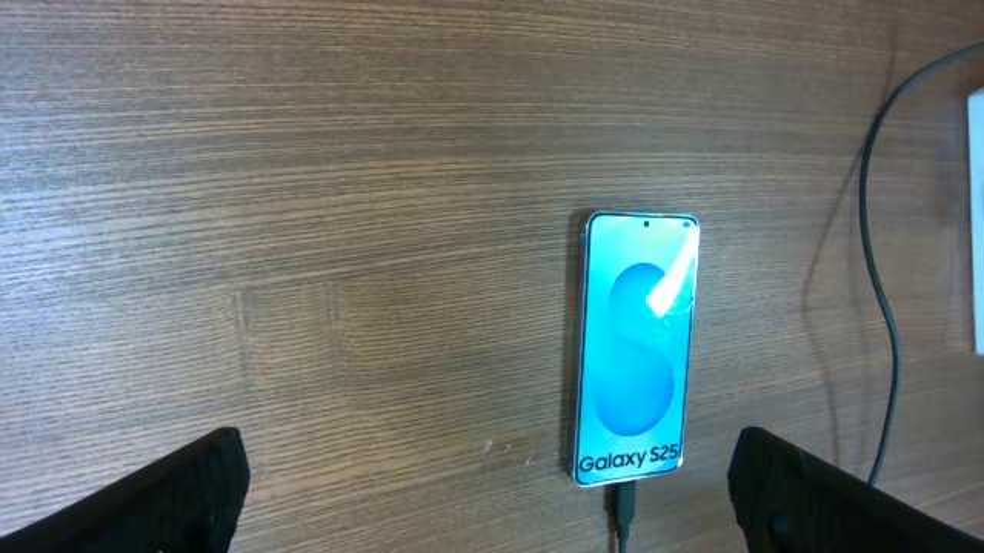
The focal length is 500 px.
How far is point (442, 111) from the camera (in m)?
0.226
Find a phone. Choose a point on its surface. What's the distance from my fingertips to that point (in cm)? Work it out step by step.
Where the fingertips would meet: at (487, 455), depth ≈ 9.5 cm
Phone: at (640, 245), depth ≈ 25.9 cm
Forward = object depth - fingertip depth = 25.9 - 9.5 = 16.4 cm
Right of the fingertips ≈ 7.8 cm
Down from the fingertips ≈ -5.1 cm
Straight-line distance = sqrt(forward^2 + right^2 + down^2) = sqrt(16.4^2 + 7.8^2 + (-5.1)^2) = 18.9 cm
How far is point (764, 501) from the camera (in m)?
0.084
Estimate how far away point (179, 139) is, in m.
0.191
